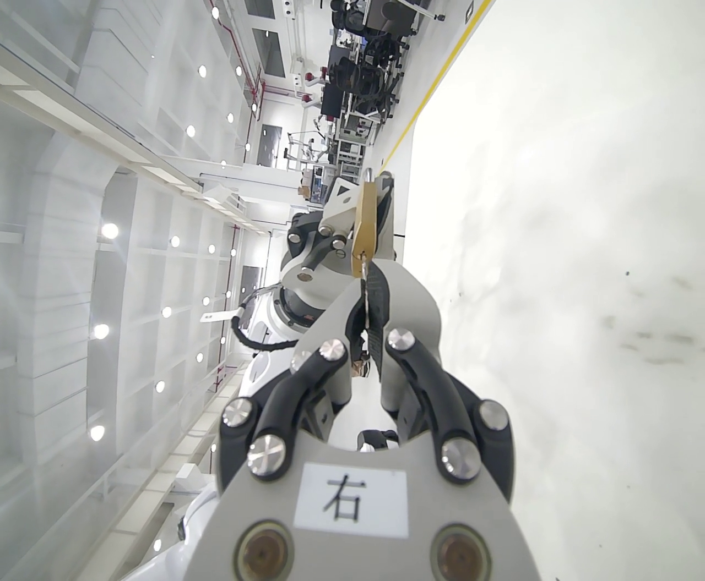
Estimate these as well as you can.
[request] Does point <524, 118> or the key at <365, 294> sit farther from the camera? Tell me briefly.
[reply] Point <524, 118> sits farther back.
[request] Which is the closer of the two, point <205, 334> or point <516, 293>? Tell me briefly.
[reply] Point <516, 293> is closer.
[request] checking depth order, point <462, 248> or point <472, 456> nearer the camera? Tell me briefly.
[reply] Point <472, 456> is closer to the camera.
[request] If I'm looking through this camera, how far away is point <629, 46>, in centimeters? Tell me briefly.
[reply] Maybe 16.1 cm.
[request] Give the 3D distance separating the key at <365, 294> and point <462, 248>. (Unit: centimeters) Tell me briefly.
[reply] Just about 27.7 cm.
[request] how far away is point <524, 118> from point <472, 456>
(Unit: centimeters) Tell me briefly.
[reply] I'd say 32.6 cm.
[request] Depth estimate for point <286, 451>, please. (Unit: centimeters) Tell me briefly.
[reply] Close to 6.6 cm.
